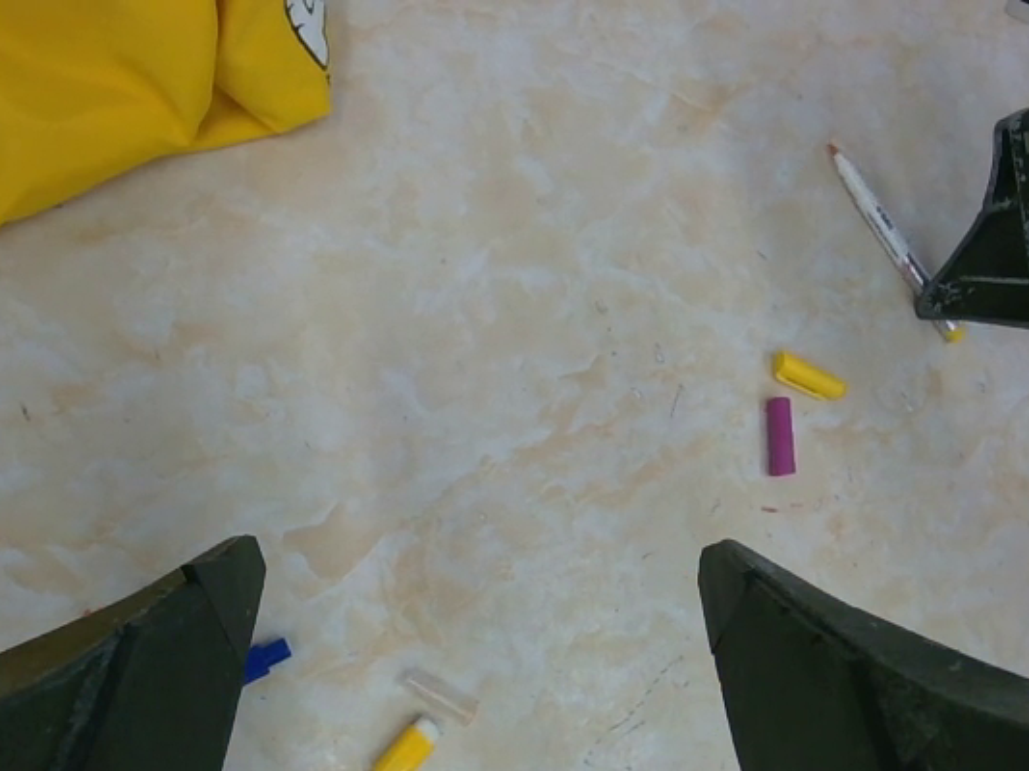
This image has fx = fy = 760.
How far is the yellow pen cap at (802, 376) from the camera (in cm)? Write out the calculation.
True size ~ 4.3 cm
Edges: (772, 361), (842, 396)
Apparent size = sqrt((842 - 772)**2 + (396 - 361)**2) = 78 px
Distance = focal length * true size / apparent size = 760 * 4.3 / 78 = 41.9 cm
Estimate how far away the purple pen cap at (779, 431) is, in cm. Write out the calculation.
True size ~ 4.0 cm
Edges: (778, 397), (782, 474)
Apparent size = sqrt((782 - 778)**2 + (474 - 397)**2) = 77 px
Distance = focal length * true size / apparent size = 760 * 4.0 / 77 = 39.5 cm
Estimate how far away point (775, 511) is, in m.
0.386
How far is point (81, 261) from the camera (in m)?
0.319
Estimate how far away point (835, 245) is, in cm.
42.7
